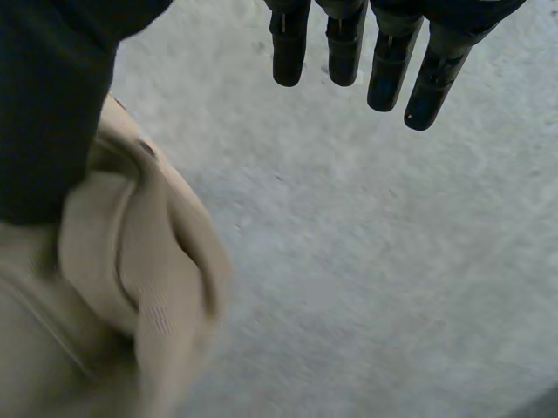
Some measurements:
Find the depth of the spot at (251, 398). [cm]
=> 65.8 cm
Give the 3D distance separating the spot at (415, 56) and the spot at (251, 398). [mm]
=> 660 mm
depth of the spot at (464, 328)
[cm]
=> 68.7 cm
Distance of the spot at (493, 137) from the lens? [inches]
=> 22.0 in
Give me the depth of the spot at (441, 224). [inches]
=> 23.5 in
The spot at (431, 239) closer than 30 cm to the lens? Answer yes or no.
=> No
